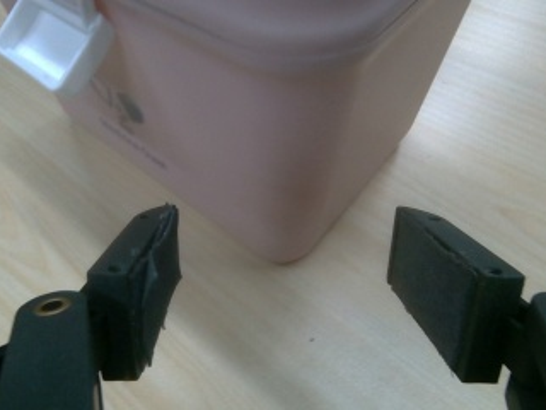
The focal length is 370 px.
Along the viewing direction, how far away is pixel (377, 240)? A rough figure will do.
Answer:
approx. 22 centimetres
Along the viewing direction, how far away is pixel (427, 269)? A rough figure will do.
Answer:
approx. 9 centimetres
Along the viewing direction, how far away is pixel (499, 199)? A rough figure will do.
Answer:
approx. 24 centimetres
Along the viewing direction, how far away is pixel (458, 190)? A rough figure will do.
Answer:
approx. 24 centimetres
Along the viewing direction, how far away is pixel (191, 296)? A rough figure will do.
Answer:
approx. 19 centimetres
